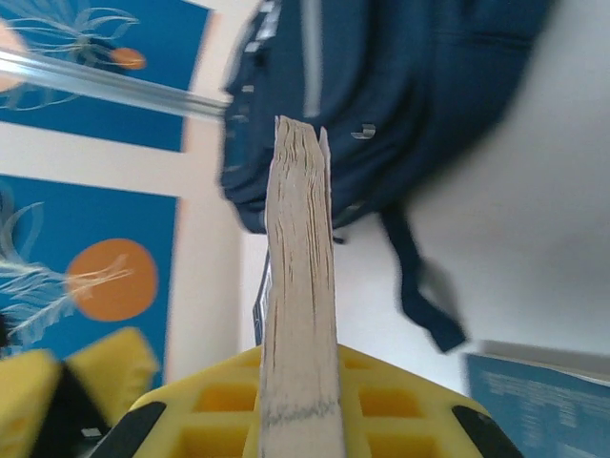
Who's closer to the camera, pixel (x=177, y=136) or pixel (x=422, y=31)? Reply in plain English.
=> Of the two, pixel (x=177, y=136) and pixel (x=422, y=31), the one nearest the camera is pixel (x=422, y=31).
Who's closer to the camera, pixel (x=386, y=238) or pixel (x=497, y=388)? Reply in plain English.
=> Of the two, pixel (x=386, y=238) and pixel (x=497, y=388), the one nearest the camera is pixel (x=497, y=388).
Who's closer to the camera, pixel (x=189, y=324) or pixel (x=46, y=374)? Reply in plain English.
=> Of the two, pixel (x=189, y=324) and pixel (x=46, y=374), the one nearest the camera is pixel (x=46, y=374).
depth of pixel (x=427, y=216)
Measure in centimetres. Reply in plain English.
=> The camera sees pixel (x=427, y=216) at a depth of 28.8 centimetres.
